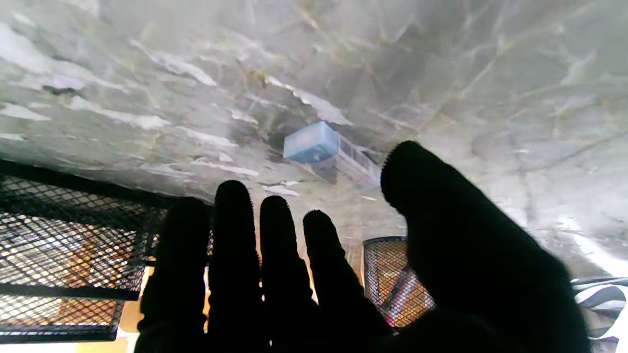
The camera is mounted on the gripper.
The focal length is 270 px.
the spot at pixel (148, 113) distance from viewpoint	4 in
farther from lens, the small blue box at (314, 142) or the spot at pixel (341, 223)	The spot at pixel (341, 223)
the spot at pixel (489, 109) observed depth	4 in
